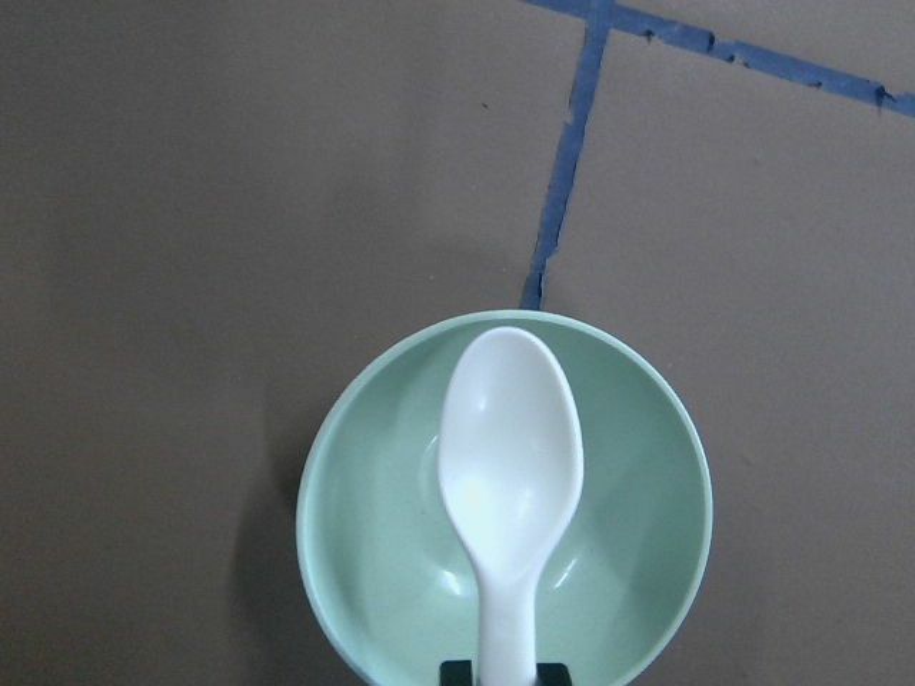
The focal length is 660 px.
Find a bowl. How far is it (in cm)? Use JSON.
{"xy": [358, 573], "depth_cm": 23.3}
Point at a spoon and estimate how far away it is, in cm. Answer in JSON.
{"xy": [511, 443], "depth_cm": 18.1}
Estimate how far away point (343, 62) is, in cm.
25.8
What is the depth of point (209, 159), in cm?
25.3
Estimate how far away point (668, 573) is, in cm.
23.0
